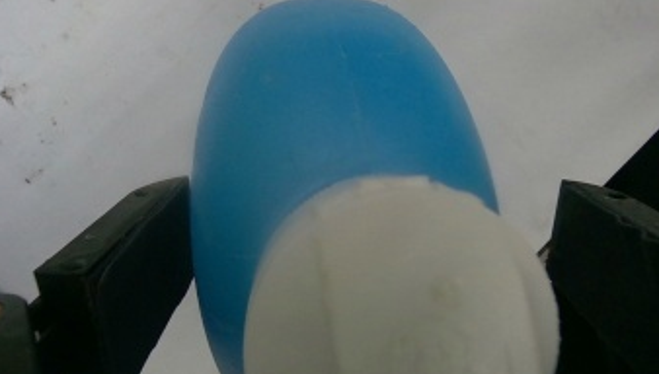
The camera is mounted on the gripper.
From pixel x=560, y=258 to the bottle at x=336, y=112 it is 7 centimetres.
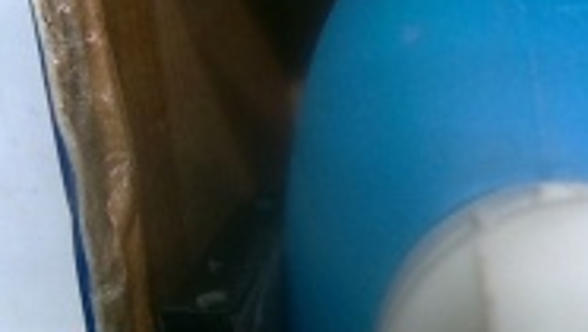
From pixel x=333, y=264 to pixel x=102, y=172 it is 3 centimetres.
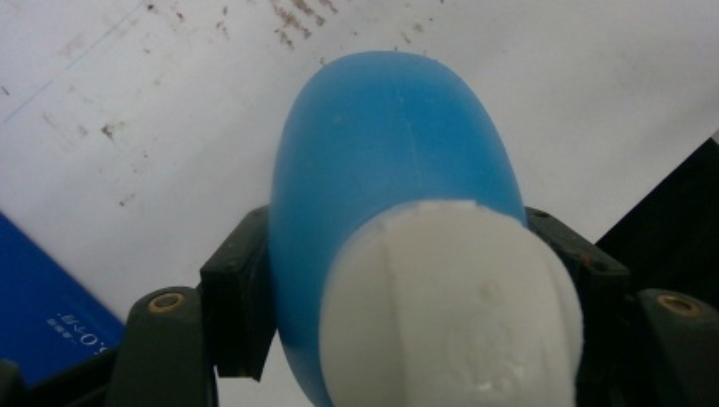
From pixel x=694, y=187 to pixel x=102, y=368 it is 44 centimetres.
